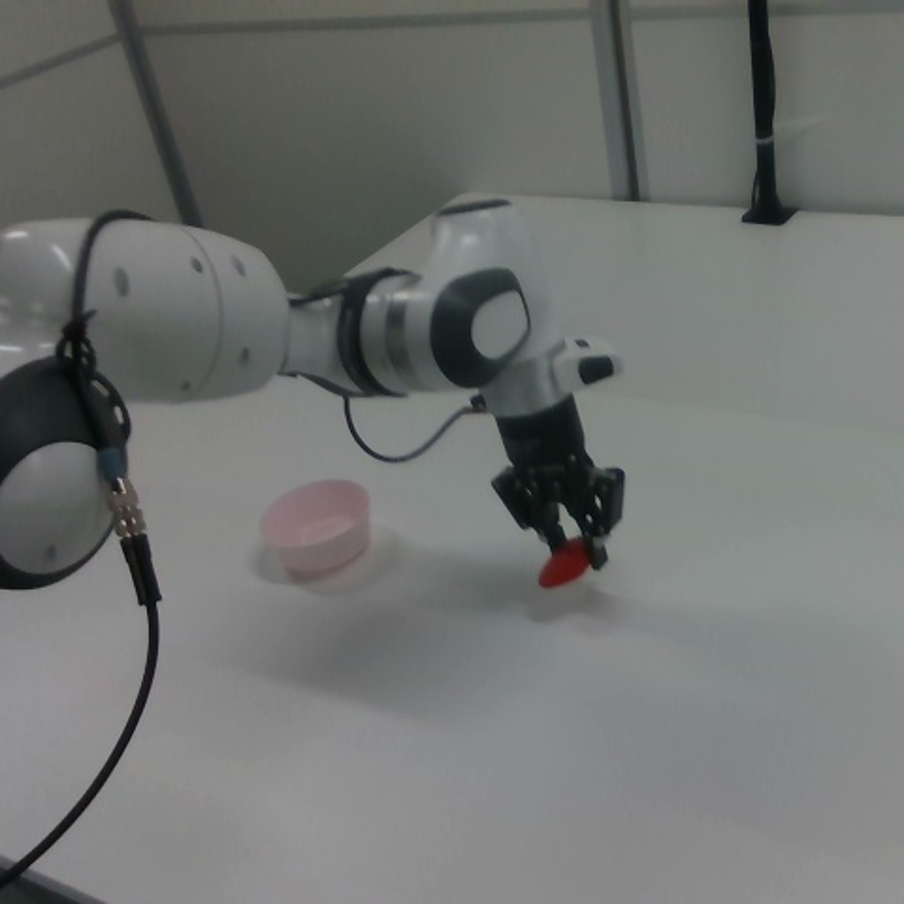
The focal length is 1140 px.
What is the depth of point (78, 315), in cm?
61.1
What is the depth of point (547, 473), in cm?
105.4
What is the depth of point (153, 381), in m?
0.664
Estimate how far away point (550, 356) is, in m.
0.987
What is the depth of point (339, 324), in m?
0.920
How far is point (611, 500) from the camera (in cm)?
103.5
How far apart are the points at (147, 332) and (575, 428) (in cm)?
45.3
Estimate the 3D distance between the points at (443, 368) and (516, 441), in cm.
15.0
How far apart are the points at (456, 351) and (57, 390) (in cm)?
35.2
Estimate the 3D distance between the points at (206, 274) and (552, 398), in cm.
37.8
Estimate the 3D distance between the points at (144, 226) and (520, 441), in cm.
41.6
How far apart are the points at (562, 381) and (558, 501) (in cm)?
12.9
